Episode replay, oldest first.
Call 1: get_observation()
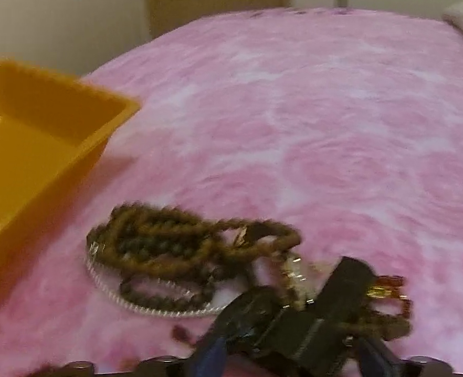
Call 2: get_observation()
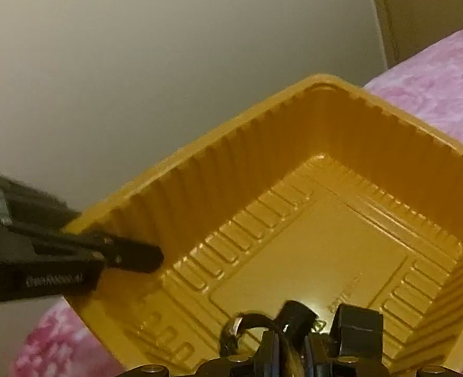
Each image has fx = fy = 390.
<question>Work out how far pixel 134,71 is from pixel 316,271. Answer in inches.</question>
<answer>46.3</answer>
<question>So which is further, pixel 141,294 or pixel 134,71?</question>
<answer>pixel 134,71</answer>
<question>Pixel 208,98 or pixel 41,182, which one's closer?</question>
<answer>pixel 41,182</answer>
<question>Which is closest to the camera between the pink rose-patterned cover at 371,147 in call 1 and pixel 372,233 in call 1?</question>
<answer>pixel 372,233 in call 1</answer>
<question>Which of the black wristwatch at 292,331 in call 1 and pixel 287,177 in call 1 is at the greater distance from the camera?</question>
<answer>pixel 287,177 in call 1</answer>
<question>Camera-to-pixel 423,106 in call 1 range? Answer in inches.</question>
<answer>18.0</answer>
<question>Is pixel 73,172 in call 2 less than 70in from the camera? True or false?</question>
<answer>True.</answer>
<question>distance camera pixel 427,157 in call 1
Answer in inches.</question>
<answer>13.6</answer>
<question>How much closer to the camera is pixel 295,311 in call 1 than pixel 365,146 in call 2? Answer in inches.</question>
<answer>5.5</answer>
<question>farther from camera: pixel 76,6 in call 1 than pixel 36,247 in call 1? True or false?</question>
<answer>True.</answer>
